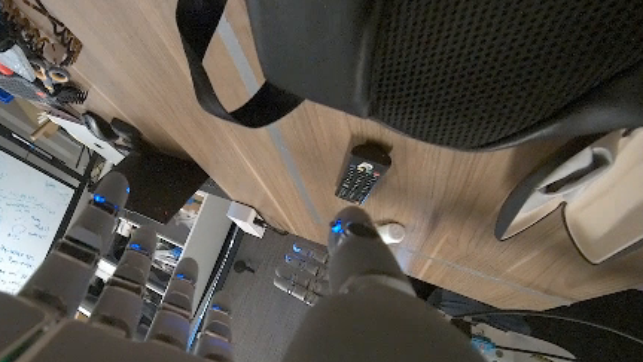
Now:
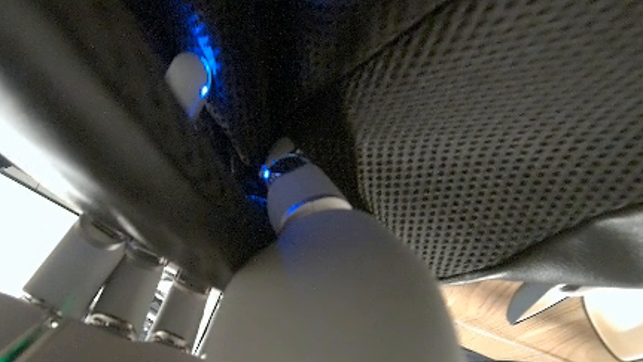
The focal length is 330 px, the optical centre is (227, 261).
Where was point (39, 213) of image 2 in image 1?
[25, 186]
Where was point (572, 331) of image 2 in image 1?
[553, 255]
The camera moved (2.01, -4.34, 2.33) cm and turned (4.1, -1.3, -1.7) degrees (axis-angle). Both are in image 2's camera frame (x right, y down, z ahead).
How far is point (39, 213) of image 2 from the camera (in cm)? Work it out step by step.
Match in image 1: (25, 186)
Lens distortion: small
With the camera's turn undone = (25, 186) rotated by (-4.1, 1.3, 1.7) degrees = (40, 206)
Parallax in y = 206 − 213 = -7 px, too small to triangulate
Depth ≈ 199.7 cm
